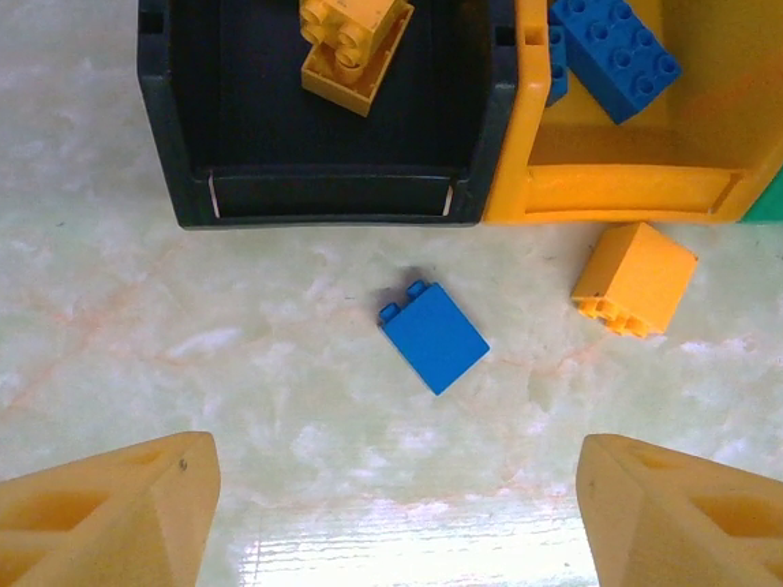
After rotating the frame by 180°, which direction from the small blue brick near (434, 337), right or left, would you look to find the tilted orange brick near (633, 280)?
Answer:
Left.
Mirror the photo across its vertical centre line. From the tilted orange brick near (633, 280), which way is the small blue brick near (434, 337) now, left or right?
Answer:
Right.
